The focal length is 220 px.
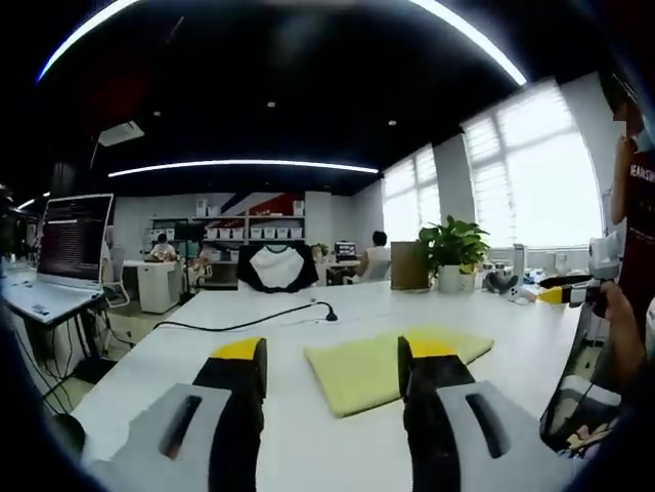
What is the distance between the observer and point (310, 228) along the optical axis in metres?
5.42

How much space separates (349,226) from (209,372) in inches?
226.48

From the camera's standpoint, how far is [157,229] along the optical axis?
4226 mm

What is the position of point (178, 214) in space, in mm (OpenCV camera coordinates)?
(-4031, -735, 4448)

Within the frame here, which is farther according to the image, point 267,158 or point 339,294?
point 267,158

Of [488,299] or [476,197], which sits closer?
[488,299]

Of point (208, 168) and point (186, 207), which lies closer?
point (208, 168)

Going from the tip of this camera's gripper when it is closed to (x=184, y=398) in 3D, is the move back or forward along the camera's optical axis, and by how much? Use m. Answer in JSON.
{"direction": "back", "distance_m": 0.076}

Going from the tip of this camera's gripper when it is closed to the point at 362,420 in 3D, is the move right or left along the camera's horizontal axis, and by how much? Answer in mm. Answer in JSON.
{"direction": "right", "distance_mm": 37}

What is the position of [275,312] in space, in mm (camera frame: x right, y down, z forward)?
(-210, 243, 717)

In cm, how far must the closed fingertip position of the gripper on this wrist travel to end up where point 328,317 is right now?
53.5

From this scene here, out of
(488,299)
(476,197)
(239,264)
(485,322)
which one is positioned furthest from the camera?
(476,197)

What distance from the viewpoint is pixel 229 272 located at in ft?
15.32

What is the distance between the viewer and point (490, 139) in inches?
77.08

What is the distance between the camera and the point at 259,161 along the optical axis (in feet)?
11.34

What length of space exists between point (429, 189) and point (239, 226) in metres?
4.29

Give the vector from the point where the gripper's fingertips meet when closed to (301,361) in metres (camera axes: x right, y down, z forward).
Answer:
(-0.063, 0.178, 0.246)

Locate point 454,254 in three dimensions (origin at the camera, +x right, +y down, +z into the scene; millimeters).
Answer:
(568, 54, 909)

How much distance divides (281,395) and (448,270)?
0.91m

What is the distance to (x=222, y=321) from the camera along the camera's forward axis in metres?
0.57

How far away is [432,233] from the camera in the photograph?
0.99 meters

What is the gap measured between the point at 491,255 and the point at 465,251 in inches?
70.56

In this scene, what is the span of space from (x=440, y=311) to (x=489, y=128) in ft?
8.76

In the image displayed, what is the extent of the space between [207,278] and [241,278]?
151.77 inches

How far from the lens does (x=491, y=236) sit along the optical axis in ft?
7.01

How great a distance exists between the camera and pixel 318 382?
29.7 cm

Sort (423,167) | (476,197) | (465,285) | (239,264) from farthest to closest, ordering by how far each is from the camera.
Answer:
1. (423,167)
2. (476,197)
3. (239,264)
4. (465,285)
